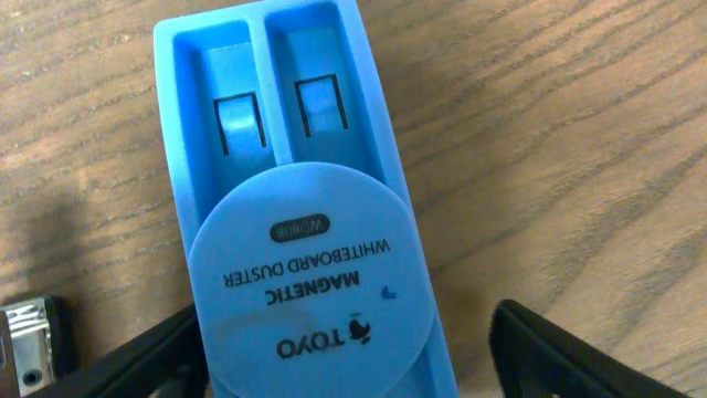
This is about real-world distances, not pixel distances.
**What's the straight distance from the spot at pixel (458, 107) over to the spot at pixel (214, 301)? Write numbers in words.**
three inches

**What's the straight distance from the spot at pixel (310, 336) over to the spot at pixel (595, 93)? Write numbers in words.**
five inches

**What's the straight distance from the spot at pixel (524, 239) over to the spot at pixel (18, 211)? Write numbers in words.**
six inches

**What depth would a depth sensor at the camera report for the spot at pixel (18, 211)? Write numbers in words.**
four inches

**Give me the range from the camera to the spot at pixel (458, 107). Write numbers in words.**
four inches

**What's the camera depth reading for the spot at pixel (562, 129)? Write numbers in words.**
four inches

**Which of the spot at pixel (214, 301) and the spot at pixel (524, 239) is the camera farther from?**
the spot at pixel (524, 239)

